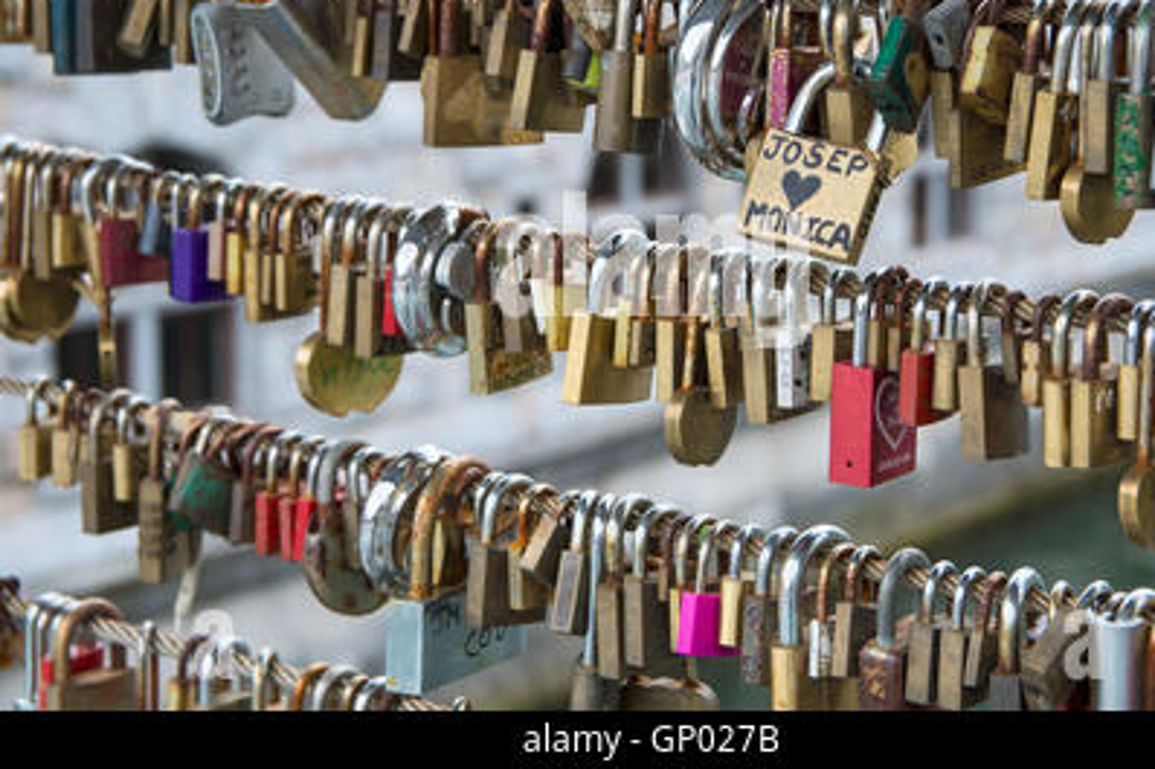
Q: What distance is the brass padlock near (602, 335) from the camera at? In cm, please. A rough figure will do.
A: 130 centimeters.
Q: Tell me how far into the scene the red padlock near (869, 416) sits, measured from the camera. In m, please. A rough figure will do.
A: 1.23 meters.
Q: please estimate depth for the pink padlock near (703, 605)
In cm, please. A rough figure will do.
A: 124 centimeters.
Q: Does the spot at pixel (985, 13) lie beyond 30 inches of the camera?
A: Yes.
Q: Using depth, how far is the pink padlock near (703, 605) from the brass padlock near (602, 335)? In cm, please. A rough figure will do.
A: 13 centimeters.
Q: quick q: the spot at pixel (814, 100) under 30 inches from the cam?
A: No.
